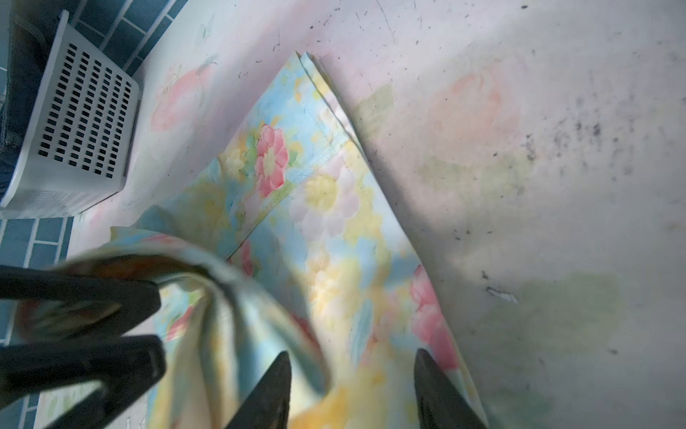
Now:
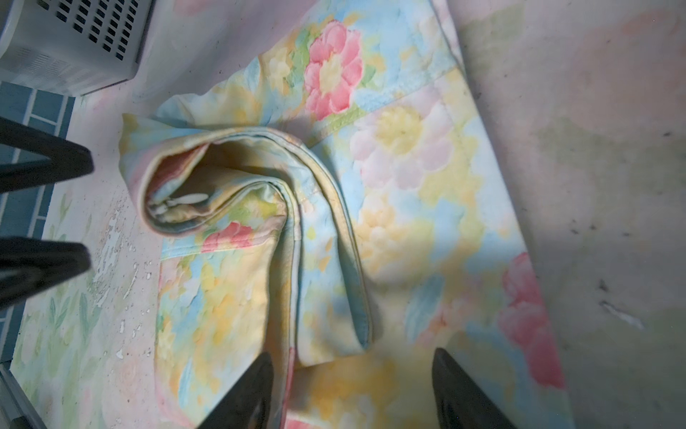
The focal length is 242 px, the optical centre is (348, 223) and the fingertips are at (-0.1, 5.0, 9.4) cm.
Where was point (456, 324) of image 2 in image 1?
[384, 338]
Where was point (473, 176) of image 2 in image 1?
[376, 215]
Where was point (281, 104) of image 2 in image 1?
[239, 190]
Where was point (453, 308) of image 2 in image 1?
[381, 325]
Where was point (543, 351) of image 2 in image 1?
[442, 342]
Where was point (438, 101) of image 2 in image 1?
[343, 165]
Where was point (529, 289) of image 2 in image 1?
[427, 293]
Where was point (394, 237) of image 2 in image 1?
[332, 276]
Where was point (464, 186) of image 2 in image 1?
[372, 224]
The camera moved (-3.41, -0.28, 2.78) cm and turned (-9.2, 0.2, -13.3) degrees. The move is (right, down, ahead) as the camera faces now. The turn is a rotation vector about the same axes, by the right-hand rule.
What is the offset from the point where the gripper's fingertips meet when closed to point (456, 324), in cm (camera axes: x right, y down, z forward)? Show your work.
In image 1: (384, 338)
Lens distortion: small
Without the rotation = (384, 338) rotated by (9.2, -0.2, 13.3) degrees = (360, 298)
Disparity in x = 360 - 456 = -96 px
Pixels from centre = 360 - 348 = 12 px
Depth = (focal length * move right - pixels from centre * move ahead) / disparity = (242 * (-3.41) - 12 * 2.78) / (-96) = (-825.22 - 33.36) / (-96) = -858.58 / (-96) = 8.9 cm
Right of the camera: about 4.0 cm
Down from the camera: about 3.5 cm
Offset = (right, down, depth) - fingertips = (4.0, 3.5, 8.9) - (-0.1, 5.0, 9.4) = (4.1, -1.5, -0.5) cm
If I closed now, would that point be between the fingertips? maybe
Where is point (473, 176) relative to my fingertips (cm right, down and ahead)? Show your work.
In image 1: (376, 215)
Lens distortion: small
Without the rotation = (376, 215) rotated by (9.2, -0.2, 13.3) degrees = (381, 183)
Disparity in x = 381 - 473 = -92 px
Pixels from centre = 381 - 348 = 33 px
Depth = (focal length * move right - pixels from centre * move ahead) / disparity = (242 * (-3.41) - 33 * 2.78) / (-92) = (-825.22 - 91.74) / (-92) = -916.96 / (-92) = 10.0 cm
Right of the camera = (x - centre x) * depth / focal length = (473 - 348) * 10.0 / 242 = 5.2 cm
Down from the camera = (y - centre y) * depth / focal length = (176 - 223) * 10.0 / 242 = -1.9 cm
Offset = (right, down, depth) - fingertips = (5.2, -1.9, 10.0) - (-0.1, 5.0, 9.4) = (5.3, -6.9, 0.6) cm
If I closed now, would that point be between the fingertips? no
